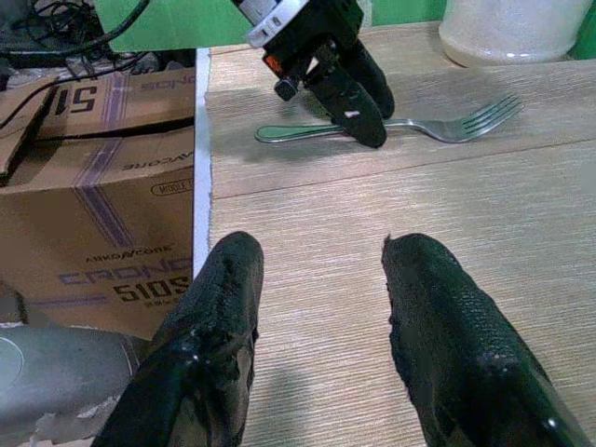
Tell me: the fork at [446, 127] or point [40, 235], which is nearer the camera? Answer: the fork at [446, 127]
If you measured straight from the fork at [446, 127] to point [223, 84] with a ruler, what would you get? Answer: My estimate is 7.9 in.
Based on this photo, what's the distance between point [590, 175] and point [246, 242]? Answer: They're about 9.6 in apart.
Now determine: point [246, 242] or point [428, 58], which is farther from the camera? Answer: I think point [428, 58].
